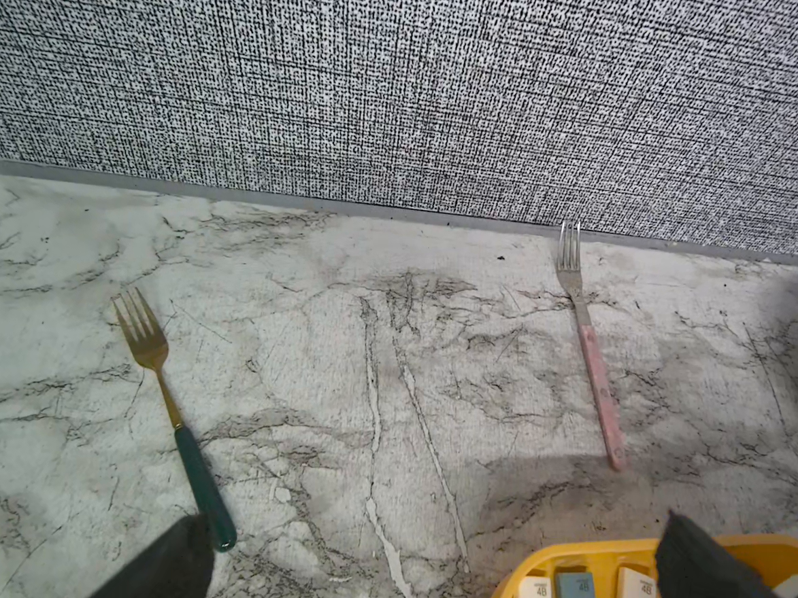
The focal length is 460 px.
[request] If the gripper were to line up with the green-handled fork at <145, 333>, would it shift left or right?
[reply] left
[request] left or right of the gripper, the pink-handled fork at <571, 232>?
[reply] right
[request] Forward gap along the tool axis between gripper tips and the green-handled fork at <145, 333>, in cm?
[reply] roughly 22.8 cm
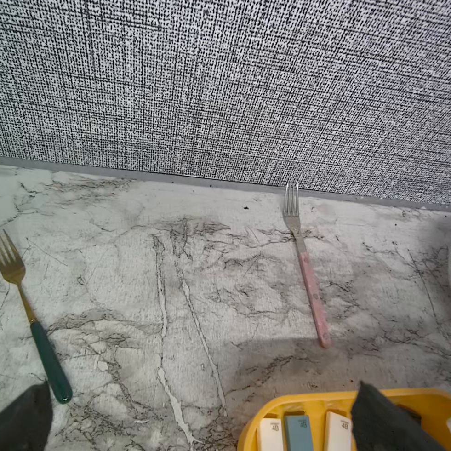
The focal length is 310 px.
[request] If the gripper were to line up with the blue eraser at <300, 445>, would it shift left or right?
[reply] right
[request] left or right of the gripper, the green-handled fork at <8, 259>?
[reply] left
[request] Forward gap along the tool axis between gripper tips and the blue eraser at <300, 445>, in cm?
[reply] roughly 11.0 cm
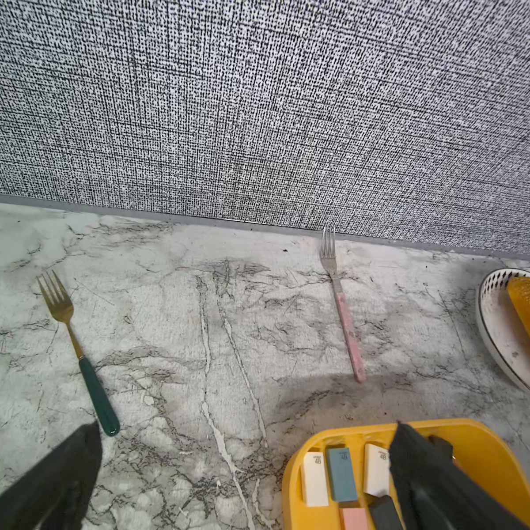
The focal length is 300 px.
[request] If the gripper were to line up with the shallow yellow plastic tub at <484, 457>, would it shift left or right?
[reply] right
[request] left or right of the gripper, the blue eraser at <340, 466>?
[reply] right
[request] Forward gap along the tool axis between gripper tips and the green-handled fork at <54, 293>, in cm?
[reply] roughly 23.8 cm
